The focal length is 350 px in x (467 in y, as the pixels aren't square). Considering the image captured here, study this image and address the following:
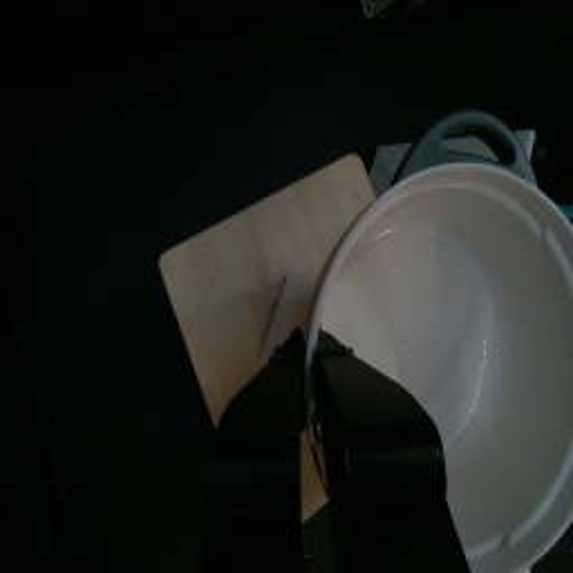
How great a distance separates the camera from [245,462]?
0.072 metres

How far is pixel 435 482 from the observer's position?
2.80 inches
